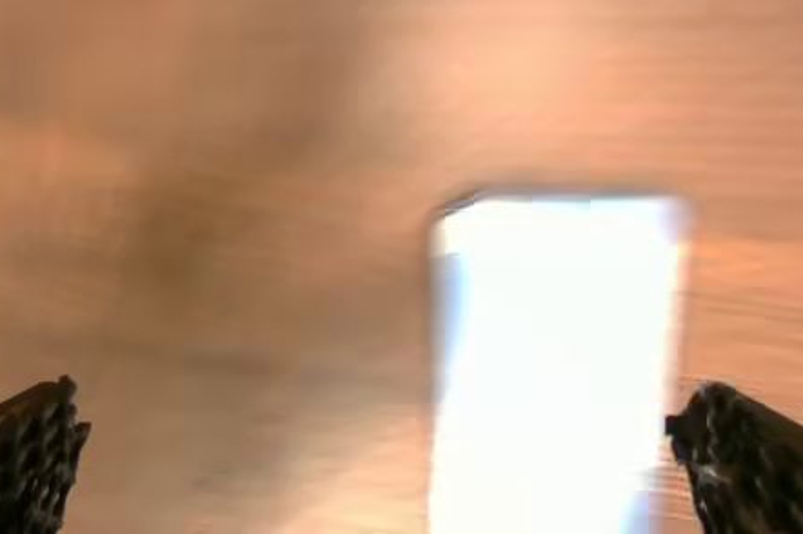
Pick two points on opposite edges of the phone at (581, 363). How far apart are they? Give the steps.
Real span ≈ 8.6 cm
Opposite edges: (437, 362), (675, 364)
Span in the image = √((675 − 437)² + (364 − 362)²) = 238 px
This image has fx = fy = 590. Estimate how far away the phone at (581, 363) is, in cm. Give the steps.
Depth = focal length × real span ÷ span in the image = 590 × 8.6 ÷ 238 = 21.3 cm
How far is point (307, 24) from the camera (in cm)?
19.2
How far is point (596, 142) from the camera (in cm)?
19.7
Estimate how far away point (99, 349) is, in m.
0.22
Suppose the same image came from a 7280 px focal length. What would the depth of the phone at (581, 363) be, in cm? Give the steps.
Depth = focal length × real span ÷ span in the image = 7280 × 8.6 ÷ 238 = 263.1 cm
